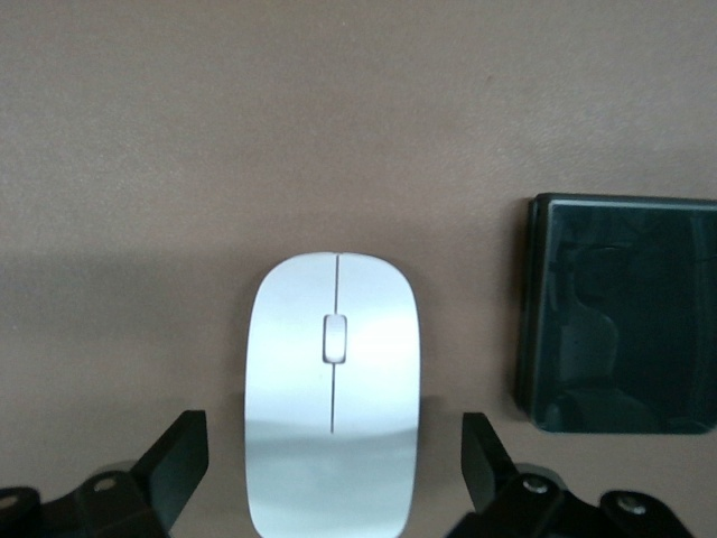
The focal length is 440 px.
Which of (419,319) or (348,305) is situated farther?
(419,319)

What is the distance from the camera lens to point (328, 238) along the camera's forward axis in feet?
0.503

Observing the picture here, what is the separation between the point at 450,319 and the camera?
0.521ft

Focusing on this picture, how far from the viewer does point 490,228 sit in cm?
15.5

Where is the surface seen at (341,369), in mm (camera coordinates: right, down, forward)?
(-6, 29, 134)

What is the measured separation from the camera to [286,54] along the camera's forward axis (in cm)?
14.5

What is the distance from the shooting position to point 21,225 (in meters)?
0.149

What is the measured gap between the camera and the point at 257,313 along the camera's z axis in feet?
0.449

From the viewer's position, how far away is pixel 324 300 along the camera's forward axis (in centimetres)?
13.6

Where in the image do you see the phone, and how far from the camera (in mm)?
[620, 314], 146 mm

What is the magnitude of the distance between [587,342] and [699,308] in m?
0.040

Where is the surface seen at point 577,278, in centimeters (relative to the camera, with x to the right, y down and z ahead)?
(7.2, 0.2, 14.4)

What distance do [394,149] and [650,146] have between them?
9.2 cm

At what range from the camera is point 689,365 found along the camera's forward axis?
0.491 feet

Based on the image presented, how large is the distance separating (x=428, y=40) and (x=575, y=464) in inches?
6.55

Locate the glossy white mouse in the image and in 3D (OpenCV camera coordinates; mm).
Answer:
(333, 388), at (-9, 35, 134)

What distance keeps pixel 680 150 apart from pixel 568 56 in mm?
53
